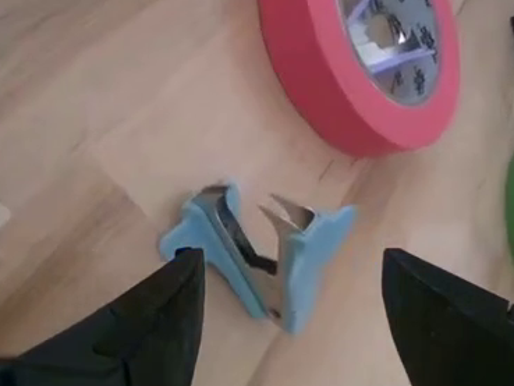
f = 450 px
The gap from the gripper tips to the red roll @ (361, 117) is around 9 cm.
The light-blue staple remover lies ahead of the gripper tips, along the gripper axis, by 1 cm.
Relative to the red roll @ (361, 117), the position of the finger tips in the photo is lower.
